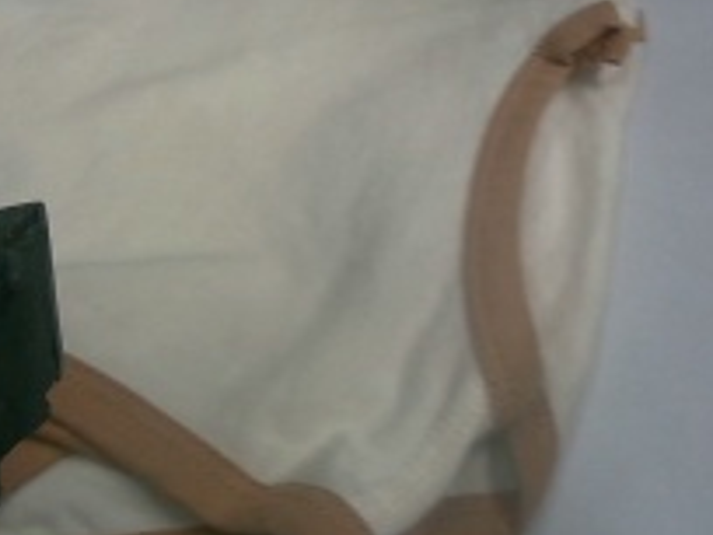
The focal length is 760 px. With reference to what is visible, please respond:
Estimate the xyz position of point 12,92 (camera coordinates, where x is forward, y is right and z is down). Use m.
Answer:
(0.199, -0.092, -0.047)

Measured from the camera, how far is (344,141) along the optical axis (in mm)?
197

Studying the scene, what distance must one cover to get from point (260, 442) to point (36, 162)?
0.09m

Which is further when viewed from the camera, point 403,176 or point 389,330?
point 403,176

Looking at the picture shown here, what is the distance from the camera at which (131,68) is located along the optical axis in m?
0.21

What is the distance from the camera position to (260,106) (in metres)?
0.20

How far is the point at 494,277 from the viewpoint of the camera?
0.16m

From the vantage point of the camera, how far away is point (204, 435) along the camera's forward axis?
151mm

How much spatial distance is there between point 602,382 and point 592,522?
1.18 inches

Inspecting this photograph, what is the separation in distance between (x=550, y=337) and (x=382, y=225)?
0.153 feet

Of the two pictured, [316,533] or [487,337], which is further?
[487,337]

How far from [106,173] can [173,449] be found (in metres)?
0.07

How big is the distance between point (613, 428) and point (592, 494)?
0.01 m

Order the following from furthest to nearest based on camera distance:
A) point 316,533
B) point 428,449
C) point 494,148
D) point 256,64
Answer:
point 256,64, point 494,148, point 428,449, point 316,533

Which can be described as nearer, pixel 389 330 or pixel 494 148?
pixel 389 330

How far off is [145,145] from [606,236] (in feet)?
0.39

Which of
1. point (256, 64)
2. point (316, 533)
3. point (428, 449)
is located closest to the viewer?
point (316, 533)

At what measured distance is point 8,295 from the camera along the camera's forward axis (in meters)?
0.08

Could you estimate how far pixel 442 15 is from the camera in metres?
0.23

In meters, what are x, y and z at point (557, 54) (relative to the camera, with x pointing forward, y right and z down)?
(0.205, 0.055, -0.059)

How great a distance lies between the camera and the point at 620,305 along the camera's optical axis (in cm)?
17.6

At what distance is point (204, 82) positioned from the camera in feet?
0.68

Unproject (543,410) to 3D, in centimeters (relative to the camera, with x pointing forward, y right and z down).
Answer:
(15.7, 3.8, 2.9)
